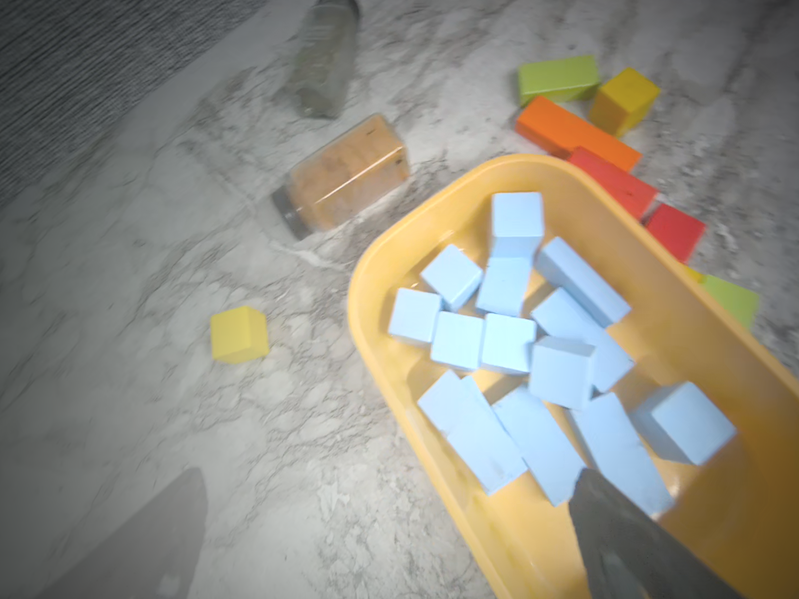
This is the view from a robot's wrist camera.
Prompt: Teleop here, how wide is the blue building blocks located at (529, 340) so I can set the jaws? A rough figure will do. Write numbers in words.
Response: Three centimetres

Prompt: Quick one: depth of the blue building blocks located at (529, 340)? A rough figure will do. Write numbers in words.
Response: Twenty-three centimetres

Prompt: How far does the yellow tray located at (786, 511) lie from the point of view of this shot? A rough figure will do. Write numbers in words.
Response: Eighteen centimetres

